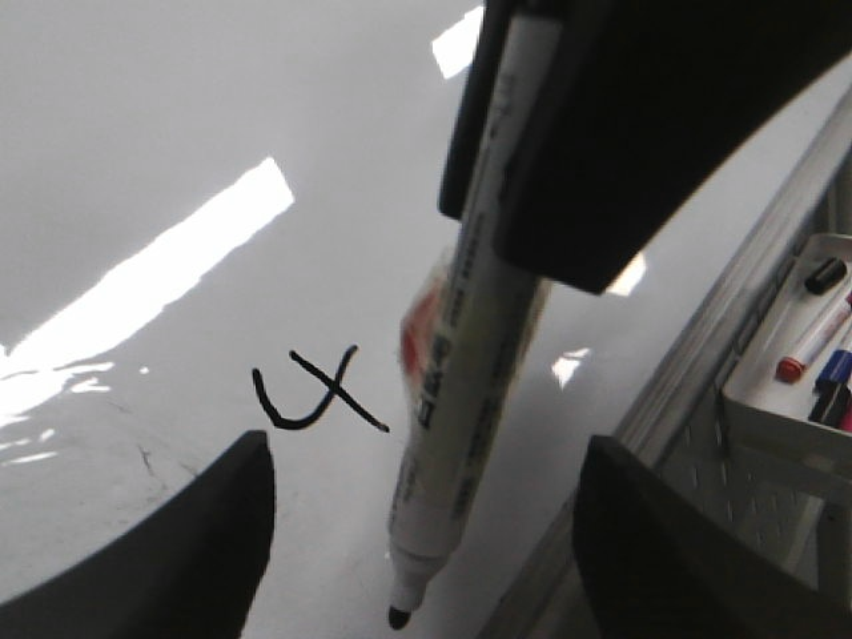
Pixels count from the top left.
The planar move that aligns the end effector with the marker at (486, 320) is 11 mm to the right and 29 mm up.
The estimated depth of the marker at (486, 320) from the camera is 110 mm.
